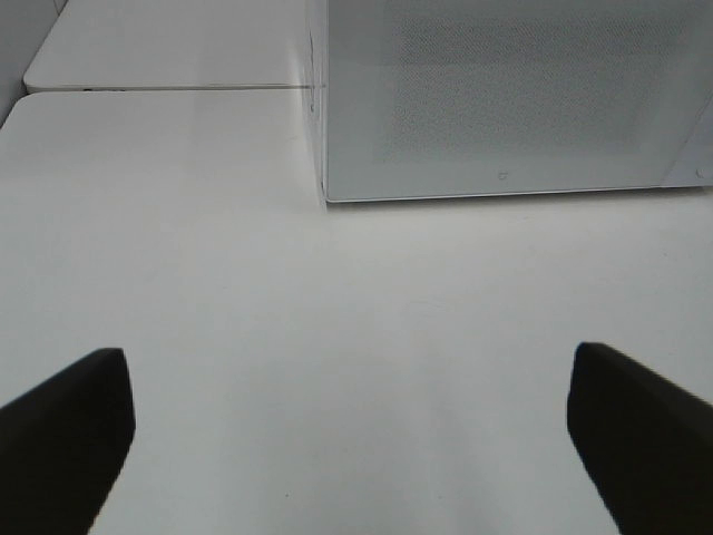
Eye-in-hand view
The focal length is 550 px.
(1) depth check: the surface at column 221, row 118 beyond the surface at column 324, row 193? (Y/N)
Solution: Y.
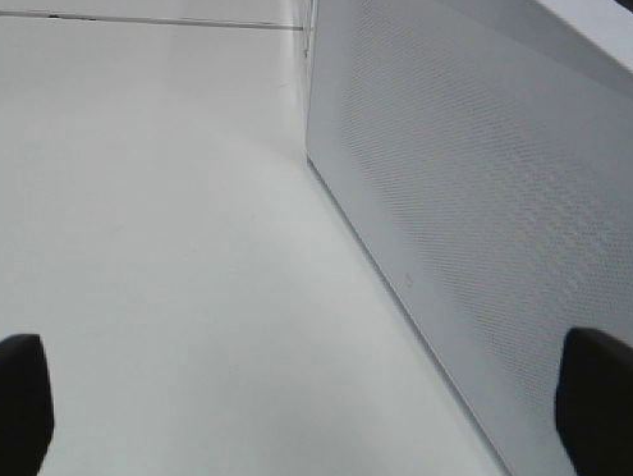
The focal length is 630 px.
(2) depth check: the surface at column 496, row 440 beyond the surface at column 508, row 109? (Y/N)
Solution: Y.
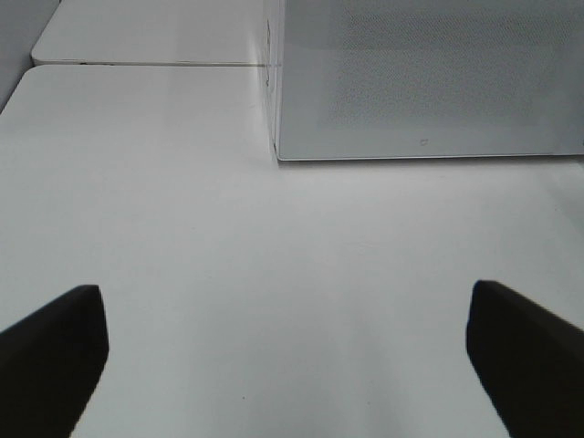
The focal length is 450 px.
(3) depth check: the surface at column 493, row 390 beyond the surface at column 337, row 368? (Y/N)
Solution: N.
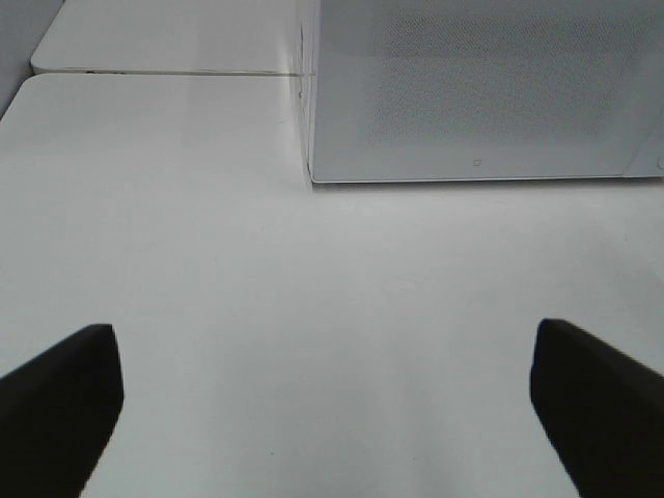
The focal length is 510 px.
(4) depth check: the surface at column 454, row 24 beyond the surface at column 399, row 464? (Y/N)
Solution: Y.
